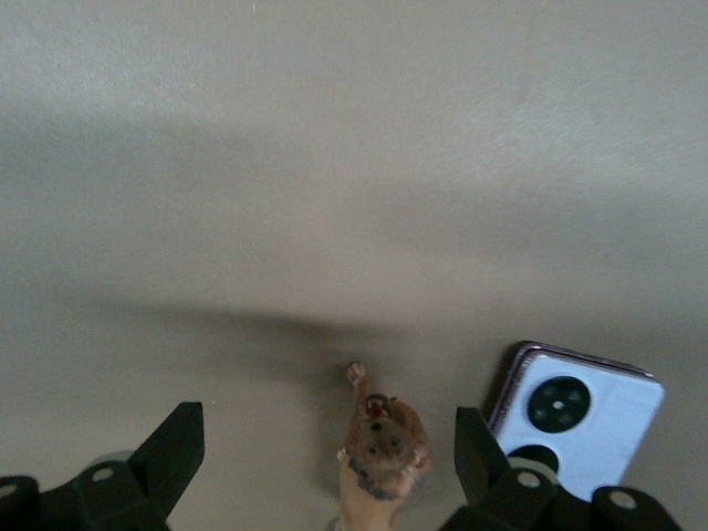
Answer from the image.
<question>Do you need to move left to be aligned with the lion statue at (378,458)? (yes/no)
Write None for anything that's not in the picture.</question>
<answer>No</answer>
